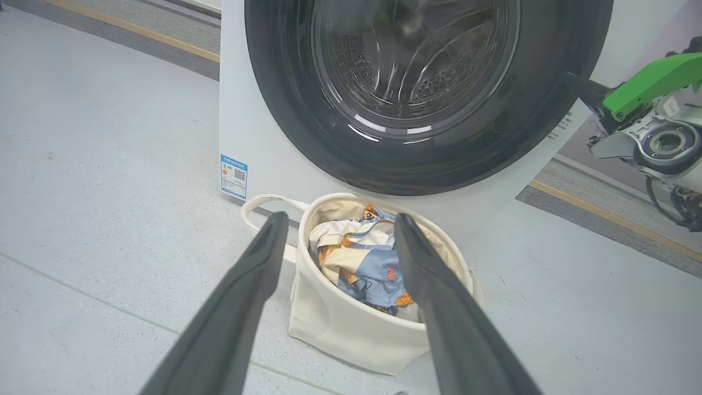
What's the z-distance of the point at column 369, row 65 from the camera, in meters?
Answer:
0.46 meters.
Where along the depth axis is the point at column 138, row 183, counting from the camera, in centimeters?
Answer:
70 centimeters.
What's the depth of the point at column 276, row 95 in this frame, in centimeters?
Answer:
46 centimeters.
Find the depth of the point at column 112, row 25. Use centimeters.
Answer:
125 centimeters.
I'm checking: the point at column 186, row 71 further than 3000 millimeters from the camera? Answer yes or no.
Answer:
No.
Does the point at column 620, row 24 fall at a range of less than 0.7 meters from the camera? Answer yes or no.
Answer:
Yes.
